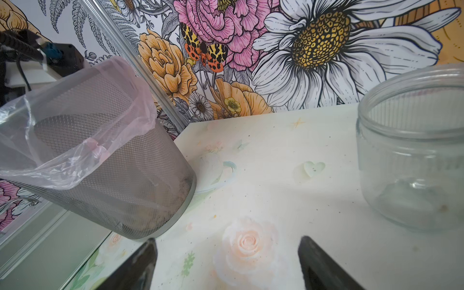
**Question:** on the wrist cam picture how far up or down is the jar at <418, 171> from where the fingers aim
No need to be exact.
**Answer:** 25 mm up.

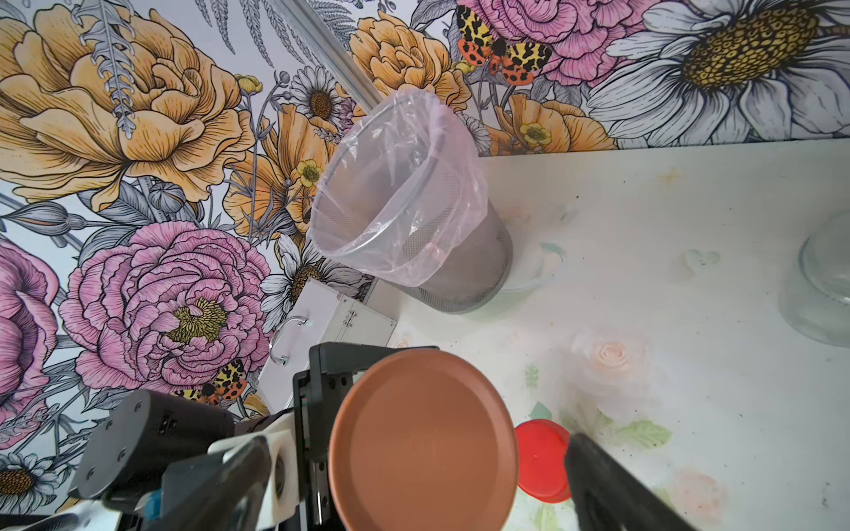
**Question:** on the wrist cam picture how far up or down is the brown lid at <423, 461> from where the fingers aim
No need to be exact.
**Answer:** 34 mm down.

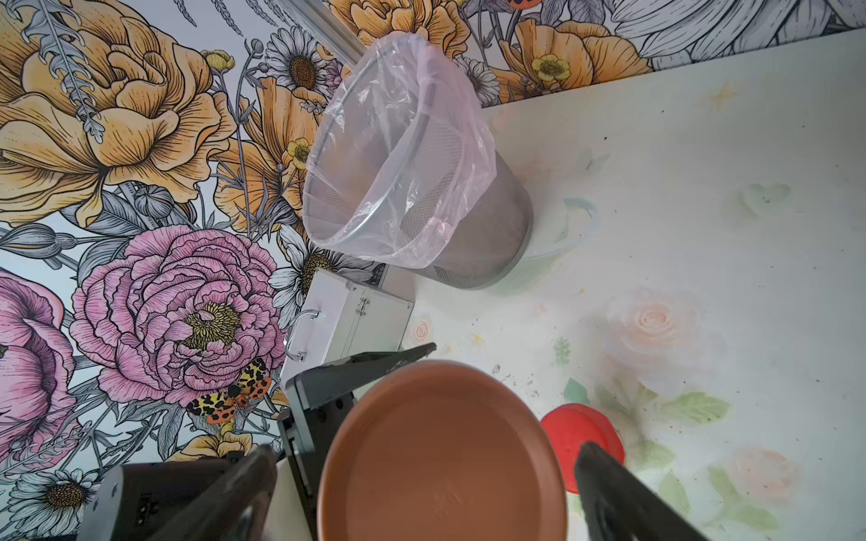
**Question:** on the wrist cam picture how far up or down is the brown lid at <443, 466> from where the fingers aim
No need to be exact.
**Answer:** 9 mm down.

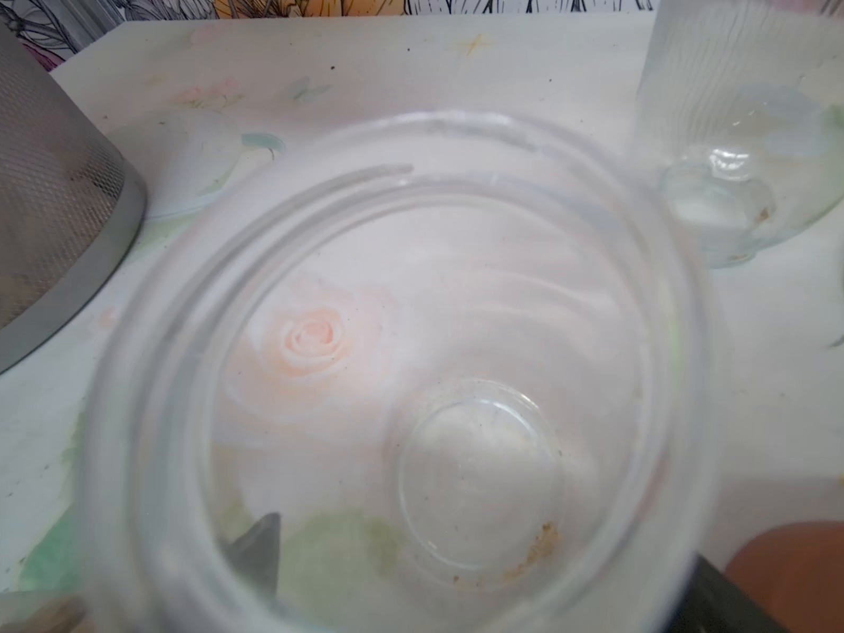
**Question:** on the wrist cam picture how far up or down is the jar at <407, 363> from where the fingers aim
No need to be exact.
**Answer:** 4 mm up.

